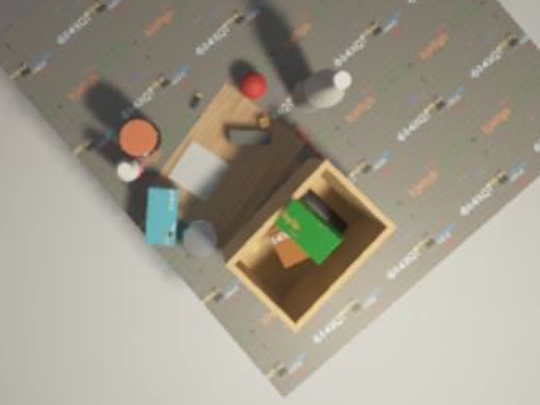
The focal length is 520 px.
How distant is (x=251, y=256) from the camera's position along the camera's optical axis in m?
1.253

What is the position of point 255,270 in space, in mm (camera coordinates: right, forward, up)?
(-37, 1258, -158)

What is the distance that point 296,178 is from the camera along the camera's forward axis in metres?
1.175

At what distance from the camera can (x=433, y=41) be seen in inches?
49.71

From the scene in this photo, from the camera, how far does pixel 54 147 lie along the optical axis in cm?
175.9

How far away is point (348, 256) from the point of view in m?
1.162

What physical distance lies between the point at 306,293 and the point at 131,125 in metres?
0.531

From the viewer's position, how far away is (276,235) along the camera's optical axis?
1.148 meters

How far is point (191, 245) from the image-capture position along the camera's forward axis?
1.198 m

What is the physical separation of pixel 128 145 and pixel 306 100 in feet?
1.280

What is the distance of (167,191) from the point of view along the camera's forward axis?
1138 mm

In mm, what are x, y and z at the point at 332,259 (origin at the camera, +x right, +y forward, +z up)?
(138, 1220, -124)

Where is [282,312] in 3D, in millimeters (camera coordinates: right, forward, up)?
(22, 1103, -222)

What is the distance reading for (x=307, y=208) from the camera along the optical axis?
3.536 ft
